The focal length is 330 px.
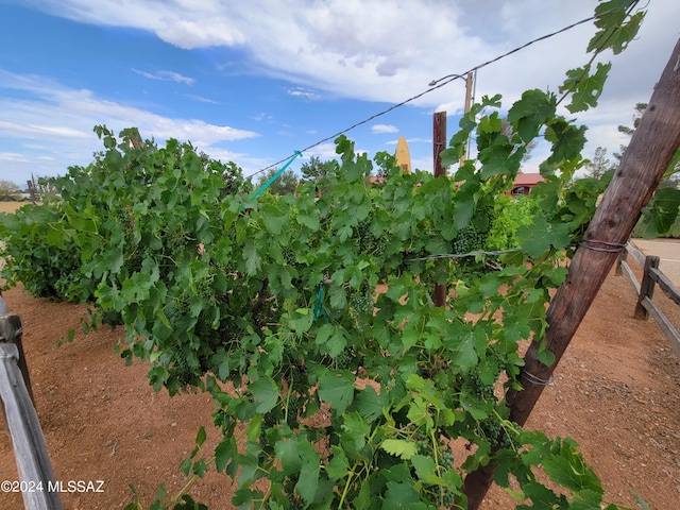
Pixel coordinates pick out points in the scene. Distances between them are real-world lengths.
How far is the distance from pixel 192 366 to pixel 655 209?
6.48 ft

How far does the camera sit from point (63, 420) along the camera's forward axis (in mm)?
2941

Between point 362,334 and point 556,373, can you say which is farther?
point 556,373

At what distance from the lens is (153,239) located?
1656 millimetres

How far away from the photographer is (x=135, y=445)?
2646mm

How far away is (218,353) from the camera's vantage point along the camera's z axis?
1.75m

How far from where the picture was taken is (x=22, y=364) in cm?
180

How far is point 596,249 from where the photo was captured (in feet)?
3.12

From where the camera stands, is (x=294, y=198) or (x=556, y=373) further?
(x=556, y=373)

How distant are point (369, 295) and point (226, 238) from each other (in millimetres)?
669

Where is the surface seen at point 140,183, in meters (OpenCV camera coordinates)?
(-1.63, -0.59, 2.67)

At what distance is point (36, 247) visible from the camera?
5082 millimetres

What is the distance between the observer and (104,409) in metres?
3.09

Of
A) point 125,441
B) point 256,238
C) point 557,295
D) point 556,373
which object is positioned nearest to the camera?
point 557,295

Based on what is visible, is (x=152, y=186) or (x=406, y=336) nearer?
(x=406, y=336)

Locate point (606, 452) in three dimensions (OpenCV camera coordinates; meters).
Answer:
(2.18, 1.62, 2.69)

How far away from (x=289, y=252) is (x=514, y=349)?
0.93m

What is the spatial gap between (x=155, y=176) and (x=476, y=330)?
2855mm

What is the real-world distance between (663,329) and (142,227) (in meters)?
5.61

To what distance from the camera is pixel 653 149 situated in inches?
32.6

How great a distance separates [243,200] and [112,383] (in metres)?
3.27

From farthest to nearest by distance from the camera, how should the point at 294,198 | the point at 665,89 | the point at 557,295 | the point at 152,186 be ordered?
the point at 152,186
the point at 294,198
the point at 557,295
the point at 665,89

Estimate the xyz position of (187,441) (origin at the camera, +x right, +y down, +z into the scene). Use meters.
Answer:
(-1.25, 1.53, 2.68)
